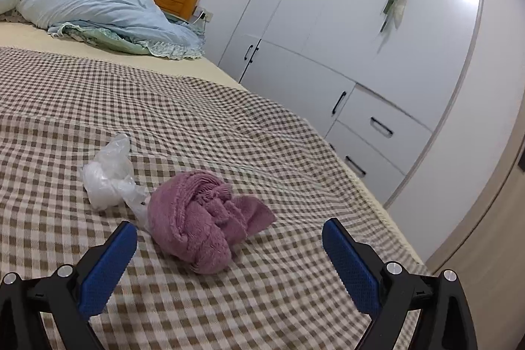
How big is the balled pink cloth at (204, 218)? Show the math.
Physical size ~ 7.0 cm
Endpoints: (167, 180), (233, 248)
Size in the image = sqrt((233 - 167)**2 + (248 - 180)**2) = 95 px
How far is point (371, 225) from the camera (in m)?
0.323
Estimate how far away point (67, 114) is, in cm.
23.7
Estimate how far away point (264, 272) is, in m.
0.181
